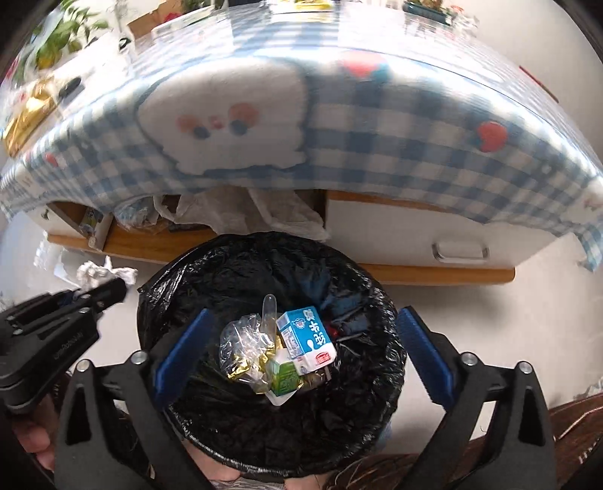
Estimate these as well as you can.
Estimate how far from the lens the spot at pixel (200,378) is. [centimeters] 25.1 centimeters.
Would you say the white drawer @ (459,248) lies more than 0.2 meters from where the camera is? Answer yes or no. Yes.
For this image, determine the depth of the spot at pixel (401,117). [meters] 0.093 meters.
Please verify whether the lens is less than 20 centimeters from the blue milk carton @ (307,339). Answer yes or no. No.
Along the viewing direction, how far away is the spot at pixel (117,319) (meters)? 0.466 meters.
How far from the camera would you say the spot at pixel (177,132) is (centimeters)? 10.9 centimeters.
